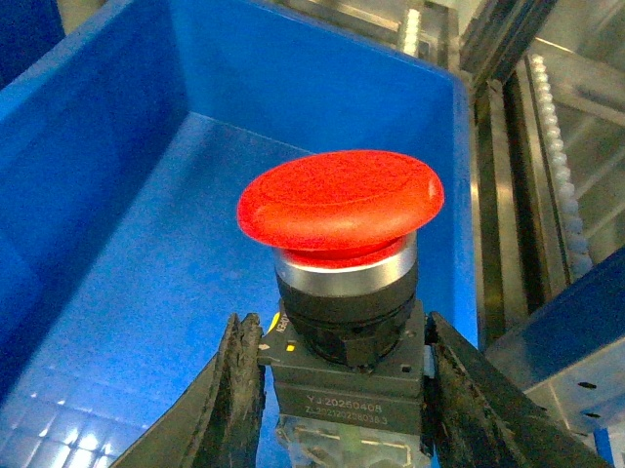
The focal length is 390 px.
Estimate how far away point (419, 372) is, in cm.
7.8
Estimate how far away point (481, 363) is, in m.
0.076
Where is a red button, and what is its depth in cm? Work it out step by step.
Location: (342, 204)
Edges: (238, 217), (442, 192)
Apparent size = sqrt((442 - 238)^2 + (217 - 192)^2) = 206 px
Actual size ≈ 3.7 cm
Depth = focal length * actual size / apparent size = 390 * 3.7 / 206 = 7.0 cm
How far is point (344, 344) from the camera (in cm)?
7.7
